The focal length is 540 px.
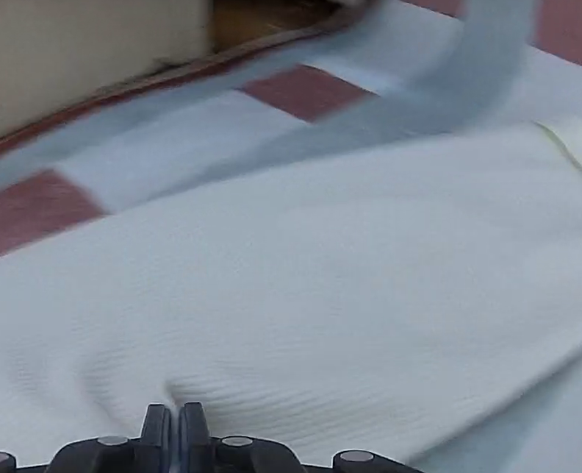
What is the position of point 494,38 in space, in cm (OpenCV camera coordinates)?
(17.4, -16.3, 41.8)

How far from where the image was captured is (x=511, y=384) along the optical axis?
176 mm

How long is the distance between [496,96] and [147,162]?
0.257 meters

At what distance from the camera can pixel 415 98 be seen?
378 millimetres

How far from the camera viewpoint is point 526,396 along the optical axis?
0.591 feet

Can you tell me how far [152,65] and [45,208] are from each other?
20.0 centimetres

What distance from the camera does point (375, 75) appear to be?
40.2cm

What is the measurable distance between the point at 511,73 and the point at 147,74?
0.946 ft

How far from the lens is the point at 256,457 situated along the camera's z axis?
91mm

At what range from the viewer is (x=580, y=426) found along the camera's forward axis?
0.616ft

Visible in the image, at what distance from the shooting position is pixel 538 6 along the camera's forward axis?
38.8cm

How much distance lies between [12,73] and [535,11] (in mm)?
396

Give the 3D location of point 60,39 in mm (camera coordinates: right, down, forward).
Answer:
(-152, -140, 344)

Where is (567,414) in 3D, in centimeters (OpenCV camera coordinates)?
(11.2, 6.5, 19.0)

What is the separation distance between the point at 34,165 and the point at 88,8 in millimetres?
137

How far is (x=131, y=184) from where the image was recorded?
10.87 inches

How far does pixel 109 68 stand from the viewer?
1.277ft

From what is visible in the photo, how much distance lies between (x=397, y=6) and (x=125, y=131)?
29.1 cm
